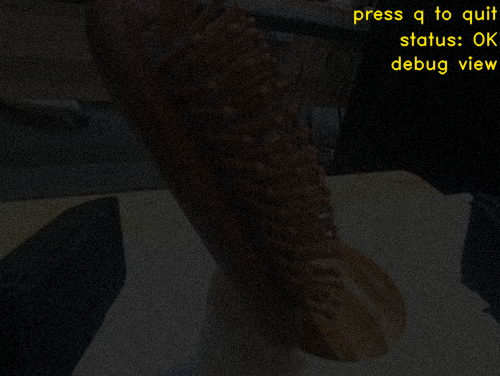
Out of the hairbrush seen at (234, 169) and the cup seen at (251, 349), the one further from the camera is the cup.
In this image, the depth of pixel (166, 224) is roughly 339 mm.
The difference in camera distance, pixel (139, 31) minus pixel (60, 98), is -1150 mm.
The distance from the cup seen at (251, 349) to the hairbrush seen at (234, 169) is 85 mm.
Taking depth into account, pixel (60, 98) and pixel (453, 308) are 1287 mm apart.
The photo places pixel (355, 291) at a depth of 189 mm.
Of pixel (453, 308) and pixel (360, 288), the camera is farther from pixel (453, 308).
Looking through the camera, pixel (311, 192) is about 108 mm away.
